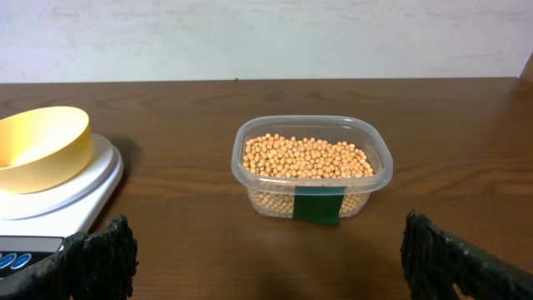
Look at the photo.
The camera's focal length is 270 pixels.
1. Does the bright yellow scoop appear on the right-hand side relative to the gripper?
No
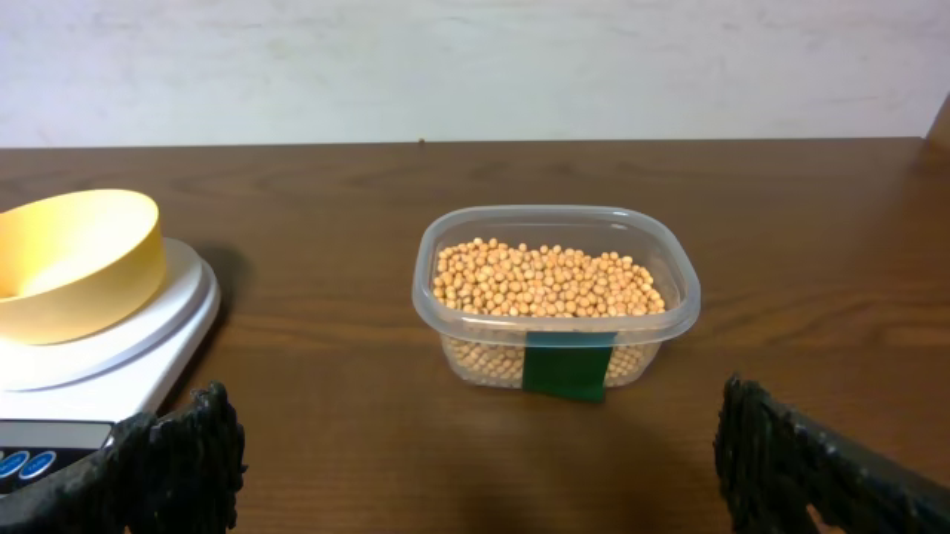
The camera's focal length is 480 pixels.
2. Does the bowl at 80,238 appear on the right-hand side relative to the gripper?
No
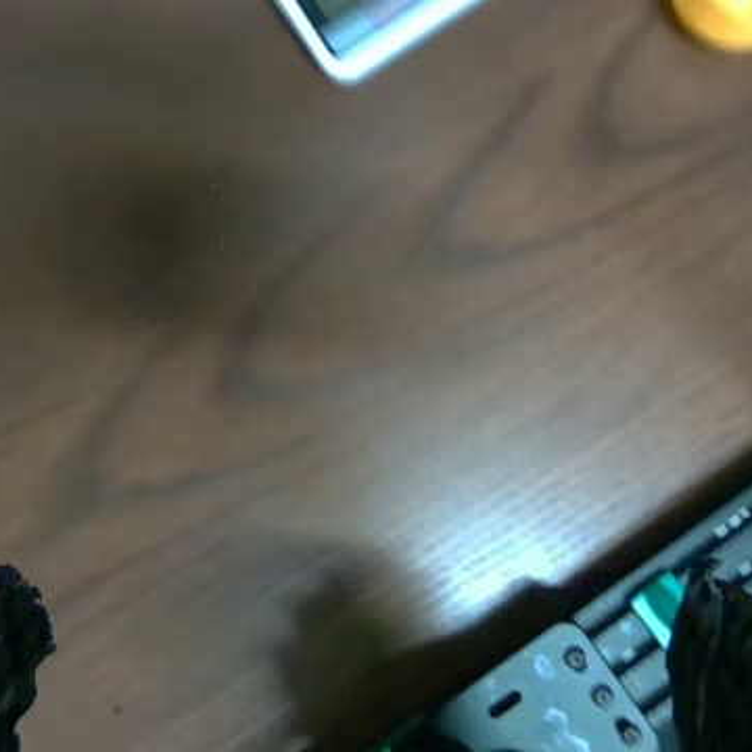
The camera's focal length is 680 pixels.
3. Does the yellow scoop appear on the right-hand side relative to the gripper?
Yes
